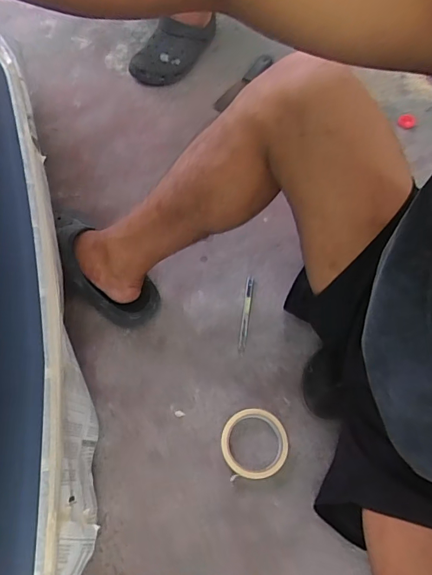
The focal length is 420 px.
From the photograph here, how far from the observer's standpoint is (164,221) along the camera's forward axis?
1.907 feet

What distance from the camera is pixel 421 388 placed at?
36.6 centimetres

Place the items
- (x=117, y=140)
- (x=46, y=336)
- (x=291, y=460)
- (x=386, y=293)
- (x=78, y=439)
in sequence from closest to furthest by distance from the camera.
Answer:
(x=386, y=293), (x=46, y=336), (x=78, y=439), (x=291, y=460), (x=117, y=140)

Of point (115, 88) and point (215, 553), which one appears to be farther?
point (115, 88)

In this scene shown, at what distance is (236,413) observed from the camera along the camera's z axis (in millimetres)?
637

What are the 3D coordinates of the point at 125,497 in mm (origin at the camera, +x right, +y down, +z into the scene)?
(-128, 299, 597)

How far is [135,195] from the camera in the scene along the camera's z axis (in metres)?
0.800

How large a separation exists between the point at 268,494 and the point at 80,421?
286mm

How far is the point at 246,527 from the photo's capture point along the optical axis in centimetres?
58.1

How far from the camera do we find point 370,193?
48.8 centimetres

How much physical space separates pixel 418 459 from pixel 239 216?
352mm

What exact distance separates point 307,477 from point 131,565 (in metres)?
0.268

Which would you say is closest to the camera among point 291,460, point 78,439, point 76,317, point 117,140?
point 78,439

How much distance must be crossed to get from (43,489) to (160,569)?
0.248m

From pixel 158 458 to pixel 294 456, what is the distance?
0.201 m

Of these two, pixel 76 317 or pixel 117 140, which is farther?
pixel 117 140

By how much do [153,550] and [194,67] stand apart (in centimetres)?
93.3

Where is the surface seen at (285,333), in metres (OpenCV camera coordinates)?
(0.117, 0.078, 0.707)

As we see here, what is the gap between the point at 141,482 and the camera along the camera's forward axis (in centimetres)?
60.6

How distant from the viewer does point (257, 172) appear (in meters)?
0.530

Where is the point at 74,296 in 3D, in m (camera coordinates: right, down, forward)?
(-0.232, 0.016, 0.689)

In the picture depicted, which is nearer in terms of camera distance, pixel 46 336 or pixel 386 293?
pixel 386 293

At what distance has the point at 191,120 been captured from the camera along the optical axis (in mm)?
918
